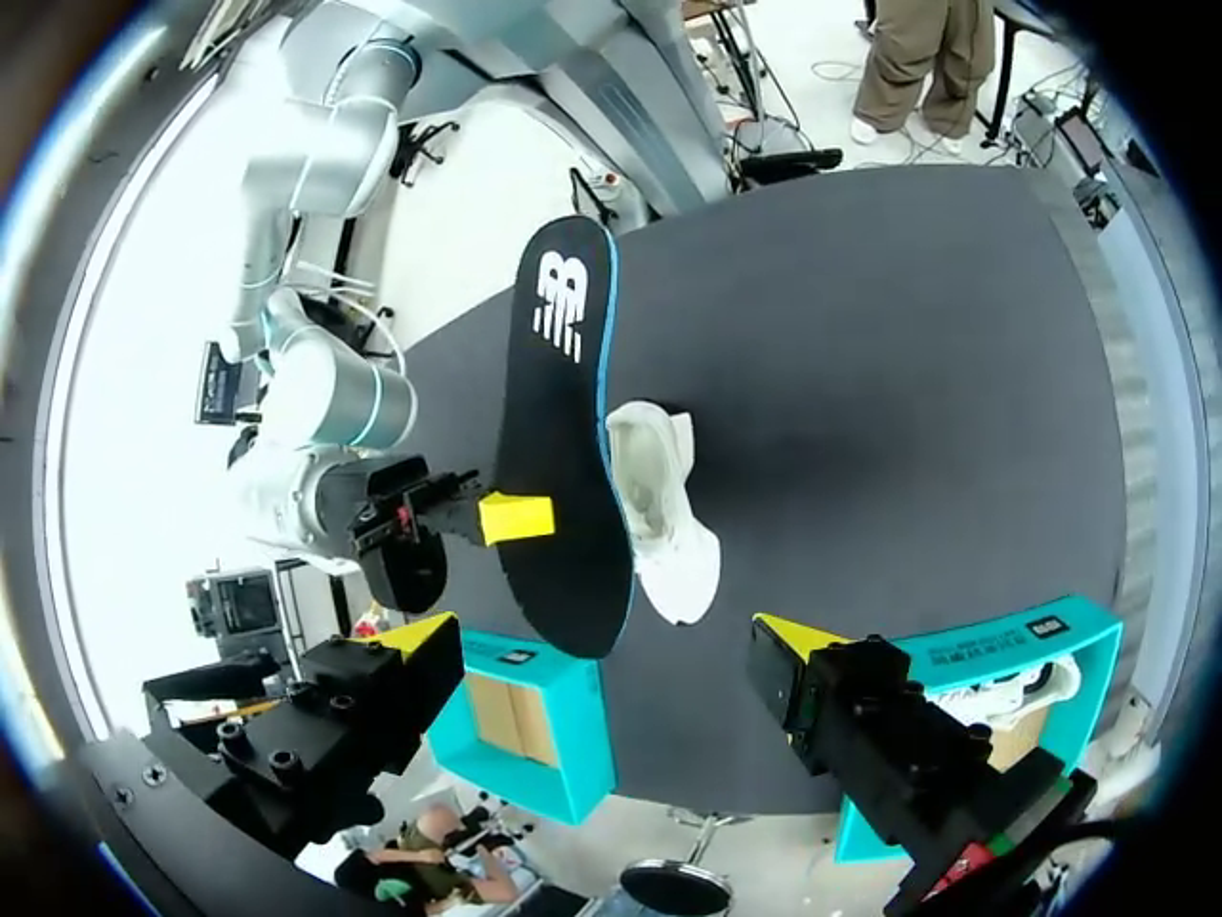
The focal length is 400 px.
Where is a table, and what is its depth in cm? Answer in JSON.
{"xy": [915, 383], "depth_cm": 38.3}
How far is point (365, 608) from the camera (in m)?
2.475
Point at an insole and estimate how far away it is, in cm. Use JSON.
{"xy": [564, 421], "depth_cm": 20.5}
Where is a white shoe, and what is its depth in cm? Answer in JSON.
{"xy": [661, 507], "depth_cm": 43.9}
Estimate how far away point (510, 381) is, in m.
0.213
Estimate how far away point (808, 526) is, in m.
0.454
